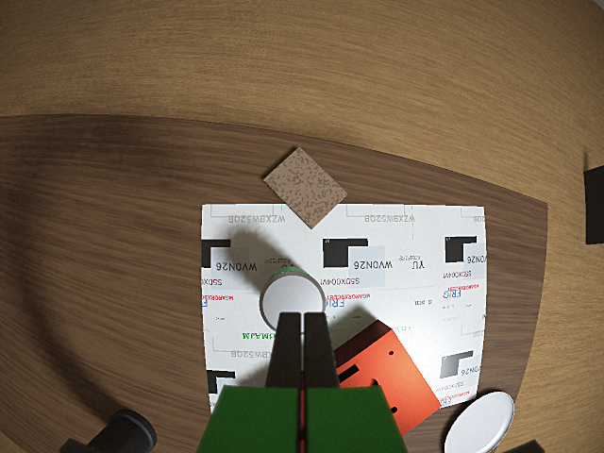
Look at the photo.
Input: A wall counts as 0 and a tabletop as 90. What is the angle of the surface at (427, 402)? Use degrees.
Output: 90 degrees.
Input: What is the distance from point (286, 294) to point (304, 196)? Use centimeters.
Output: 16.3 cm.
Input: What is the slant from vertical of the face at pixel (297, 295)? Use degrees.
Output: 90 degrees.
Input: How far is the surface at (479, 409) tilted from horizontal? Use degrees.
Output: 0 degrees.
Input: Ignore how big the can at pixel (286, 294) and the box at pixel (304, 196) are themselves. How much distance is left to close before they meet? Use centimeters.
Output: 5.5 cm.
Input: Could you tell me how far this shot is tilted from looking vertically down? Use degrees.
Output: 6 degrees.
